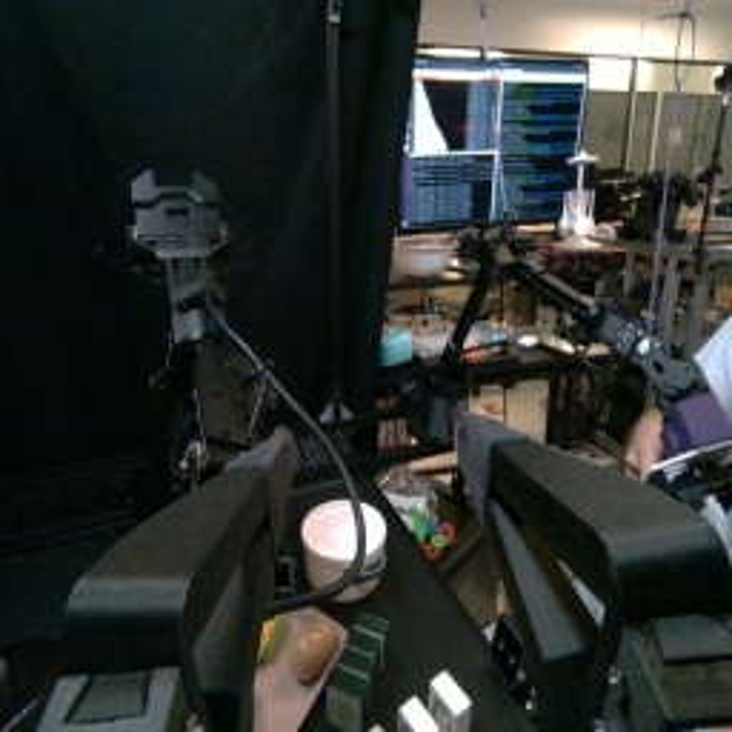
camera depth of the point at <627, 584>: 0.070 meters
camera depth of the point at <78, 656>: 0.069 meters
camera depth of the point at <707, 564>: 0.071 meters
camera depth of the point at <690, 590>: 0.071 meters
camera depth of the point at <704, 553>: 0.071 meters
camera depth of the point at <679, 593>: 0.071 meters
